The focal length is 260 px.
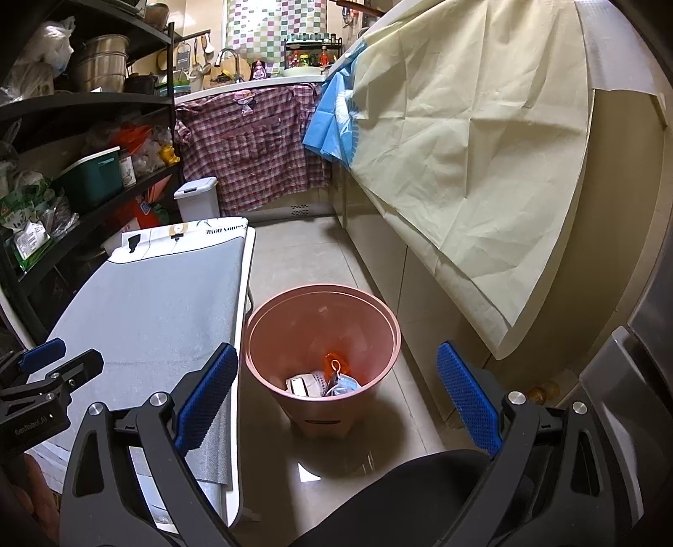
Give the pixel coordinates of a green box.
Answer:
(90, 177)

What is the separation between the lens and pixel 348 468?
427mm

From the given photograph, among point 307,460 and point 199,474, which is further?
point 307,460

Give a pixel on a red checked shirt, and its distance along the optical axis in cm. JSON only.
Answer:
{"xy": [248, 147], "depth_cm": 115.6}

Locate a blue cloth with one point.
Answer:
(332, 122)

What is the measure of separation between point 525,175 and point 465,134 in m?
0.094

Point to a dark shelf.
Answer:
(84, 105)

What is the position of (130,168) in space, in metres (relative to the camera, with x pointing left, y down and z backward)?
(0.761, -0.399, -0.665)

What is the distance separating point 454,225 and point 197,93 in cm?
139.2

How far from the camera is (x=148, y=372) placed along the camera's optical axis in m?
0.270

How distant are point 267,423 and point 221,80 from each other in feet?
5.980

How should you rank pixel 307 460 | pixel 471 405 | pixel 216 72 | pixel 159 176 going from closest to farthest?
pixel 471 405 → pixel 307 460 → pixel 159 176 → pixel 216 72

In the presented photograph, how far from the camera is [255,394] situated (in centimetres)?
57.3

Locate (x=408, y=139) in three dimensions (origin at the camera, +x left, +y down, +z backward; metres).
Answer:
(-0.111, -0.210, -0.349)

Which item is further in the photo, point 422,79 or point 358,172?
point 358,172

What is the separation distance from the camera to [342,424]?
15.58 inches

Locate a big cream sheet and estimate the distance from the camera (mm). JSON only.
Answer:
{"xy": [462, 168], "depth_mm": 234}

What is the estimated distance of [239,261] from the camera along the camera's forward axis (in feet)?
1.608

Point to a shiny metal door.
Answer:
[631,399]

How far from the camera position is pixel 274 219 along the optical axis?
1460 millimetres

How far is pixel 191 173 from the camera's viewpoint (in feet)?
3.788

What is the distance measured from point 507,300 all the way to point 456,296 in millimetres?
79

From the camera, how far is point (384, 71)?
353 mm
